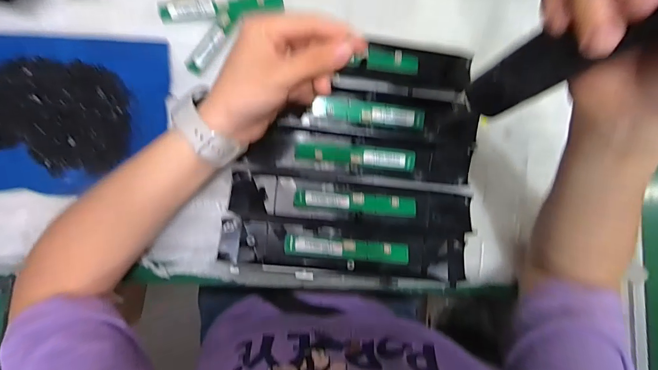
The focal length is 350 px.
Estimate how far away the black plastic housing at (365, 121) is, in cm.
40.3
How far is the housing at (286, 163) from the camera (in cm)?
40.4
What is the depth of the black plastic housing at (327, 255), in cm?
38.0
